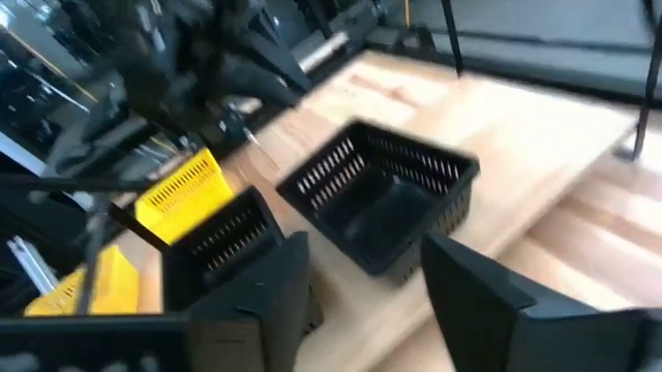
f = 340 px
Query: Work out how much farther the spot at <130, 162> lies from the camera than the spot at <175, 158> does. Answer in centimetres. A rough figure will do. Write numbers in words.
Result: Nineteen centimetres.
Query: From the camera's point of view, is the spot at <378, 75> or the spot at <481, 119> farther away?
Result: The spot at <378, 75>.
Query: Out of the spot at <37, 141> and the spot at <453, 248>, which one is the farther away?
Result: The spot at <37, 141>.
